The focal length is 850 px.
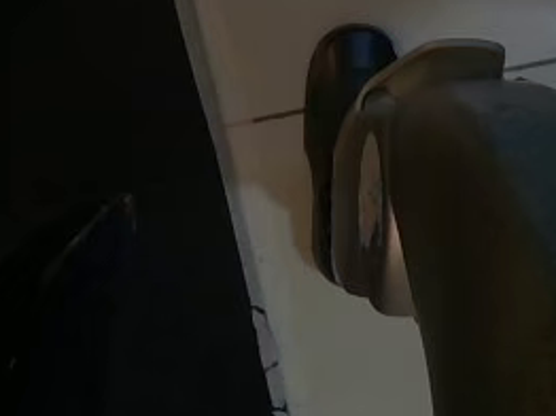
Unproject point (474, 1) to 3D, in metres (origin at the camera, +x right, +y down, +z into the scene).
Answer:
(0.137, -0.144, 0.574)

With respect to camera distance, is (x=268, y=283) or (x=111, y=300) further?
(x=268, y=283)

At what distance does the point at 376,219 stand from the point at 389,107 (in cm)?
4.1

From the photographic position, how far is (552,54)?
586 millimetres

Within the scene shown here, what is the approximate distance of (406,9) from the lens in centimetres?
57.5

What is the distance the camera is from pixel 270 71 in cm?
58.7

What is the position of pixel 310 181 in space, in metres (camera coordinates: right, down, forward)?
(0.025, -0.020, 0.614)

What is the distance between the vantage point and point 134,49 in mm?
574

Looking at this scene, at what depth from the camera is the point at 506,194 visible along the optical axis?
0.165 m

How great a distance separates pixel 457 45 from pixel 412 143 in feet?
0.207

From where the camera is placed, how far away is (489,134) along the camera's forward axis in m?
0.192

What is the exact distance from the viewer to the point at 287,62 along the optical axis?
585 millimetres

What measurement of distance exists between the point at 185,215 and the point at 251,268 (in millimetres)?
63

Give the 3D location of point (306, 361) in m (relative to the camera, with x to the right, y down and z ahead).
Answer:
(0.023, 0.116, 0.657)

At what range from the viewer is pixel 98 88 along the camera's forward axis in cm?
58.2

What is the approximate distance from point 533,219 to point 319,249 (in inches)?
18.63

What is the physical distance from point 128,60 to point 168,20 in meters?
0.039

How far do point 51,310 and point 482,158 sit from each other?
0.123 metres

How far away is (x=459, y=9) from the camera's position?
1.888ft
